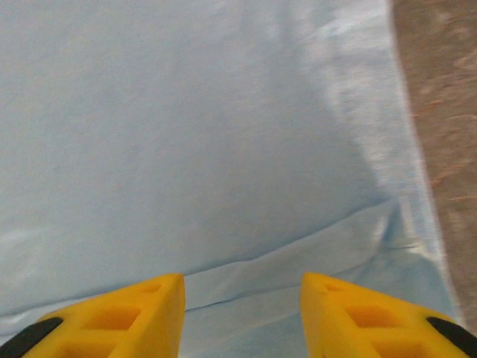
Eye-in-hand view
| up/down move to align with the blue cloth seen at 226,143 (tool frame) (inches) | up: 1.2 |
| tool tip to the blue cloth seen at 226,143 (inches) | 2.3 |
